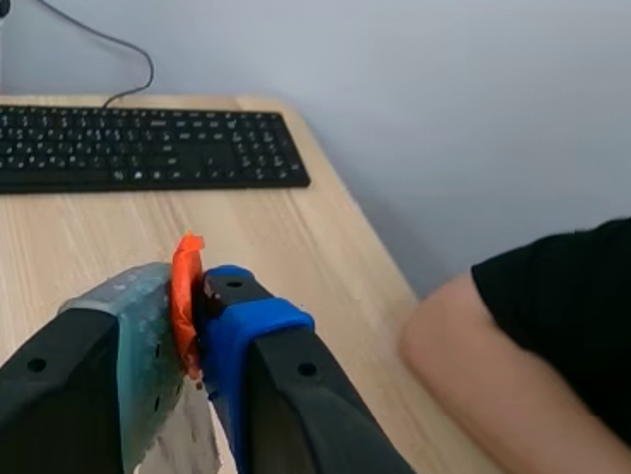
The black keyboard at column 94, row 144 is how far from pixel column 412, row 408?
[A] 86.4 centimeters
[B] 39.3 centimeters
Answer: B
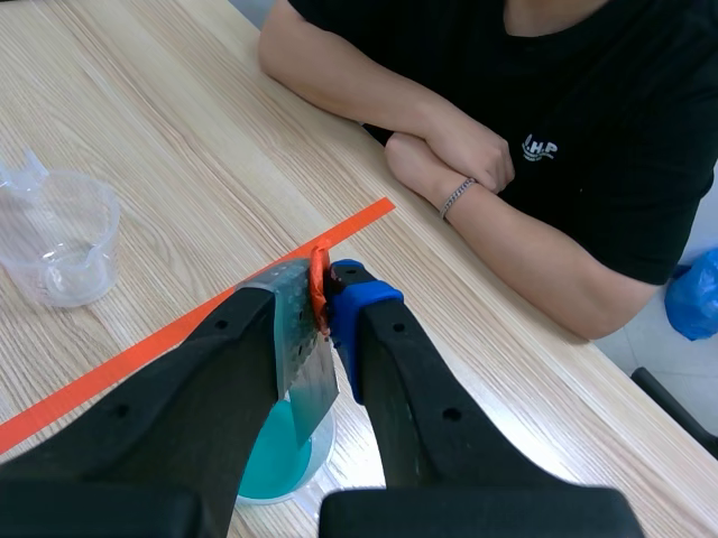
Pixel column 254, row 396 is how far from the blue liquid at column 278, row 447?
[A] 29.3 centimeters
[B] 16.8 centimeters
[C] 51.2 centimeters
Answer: A
